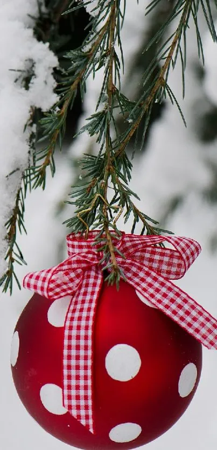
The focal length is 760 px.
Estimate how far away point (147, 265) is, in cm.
34.0
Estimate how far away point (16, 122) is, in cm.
36.3
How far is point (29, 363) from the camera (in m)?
0.327
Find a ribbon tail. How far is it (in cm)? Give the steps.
Position in the image: (81, 349)
Edge pixels: (76, 418), (88, 270)
Span in pixels = sqrt((88 - 76)^2 + (418 - 270)^2) = 148 px
Physical span: about 6.1 cm
Distance from the camera = focal length * physical span / span in pixels = 760 * 6.1 / 148 = 31.3 cm
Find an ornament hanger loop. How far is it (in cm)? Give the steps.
Position in the image: (91, 208)
Edge pixels: (79, 219), (121, 206)
Span in pixels = sqrt((121 - 79)^2 + (219 - 206)^2) = 44 px
Physical span: about 1.8 cm
Distance from the camera = focal length * physical span / span in pixels = 760 * 1.8 / 44 = 31.1 cm
